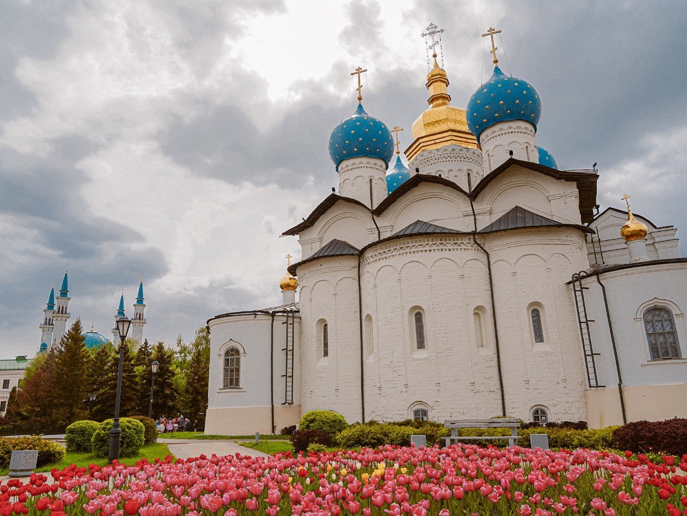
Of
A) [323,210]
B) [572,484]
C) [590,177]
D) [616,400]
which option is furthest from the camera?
[323,210]

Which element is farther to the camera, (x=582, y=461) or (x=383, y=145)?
(x=383, y=145)

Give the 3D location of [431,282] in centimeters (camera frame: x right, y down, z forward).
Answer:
(297, 81, 1686)

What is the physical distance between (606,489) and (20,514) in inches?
178

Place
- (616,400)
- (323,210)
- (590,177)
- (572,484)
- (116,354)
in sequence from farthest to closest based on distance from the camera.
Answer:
1. (116,354)
2. (323,210)
3. (590,177)
4. (616,400)
5. (572,484)

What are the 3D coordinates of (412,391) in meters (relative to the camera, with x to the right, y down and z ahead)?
(2.24, 4.29, 16.17)

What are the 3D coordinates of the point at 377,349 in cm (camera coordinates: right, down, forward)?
(119, 314, 1727)

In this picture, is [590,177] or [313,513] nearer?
[313,513]

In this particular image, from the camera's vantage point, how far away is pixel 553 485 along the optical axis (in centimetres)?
384

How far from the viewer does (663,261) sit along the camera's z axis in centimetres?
1449

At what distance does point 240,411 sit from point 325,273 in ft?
21.4

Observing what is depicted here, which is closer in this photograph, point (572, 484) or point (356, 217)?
point (572, 484)

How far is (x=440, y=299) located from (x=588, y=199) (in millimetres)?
10151

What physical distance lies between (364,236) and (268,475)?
1655 centimetres

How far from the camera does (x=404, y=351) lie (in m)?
16.6

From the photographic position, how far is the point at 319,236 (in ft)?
72.2

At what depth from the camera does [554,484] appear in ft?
12.7

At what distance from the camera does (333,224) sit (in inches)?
861

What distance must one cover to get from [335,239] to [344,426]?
8.61 metres

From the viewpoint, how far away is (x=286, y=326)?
20.8 m

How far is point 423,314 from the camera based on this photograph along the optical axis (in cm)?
1683

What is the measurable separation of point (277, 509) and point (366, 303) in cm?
1497

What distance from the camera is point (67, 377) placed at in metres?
30.5
